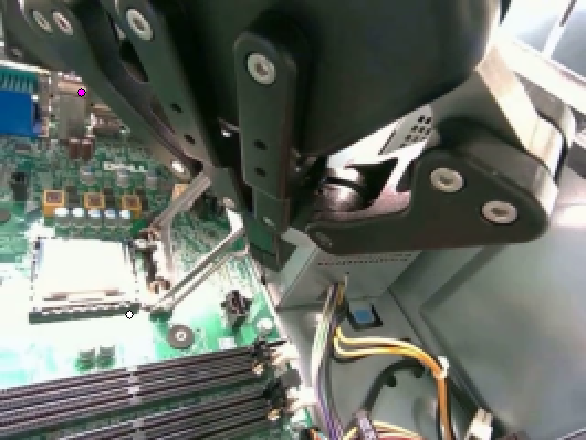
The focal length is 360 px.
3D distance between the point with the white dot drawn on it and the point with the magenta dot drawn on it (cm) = 13.8
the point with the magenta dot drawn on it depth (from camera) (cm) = 21.2
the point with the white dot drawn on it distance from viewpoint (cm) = 16.4
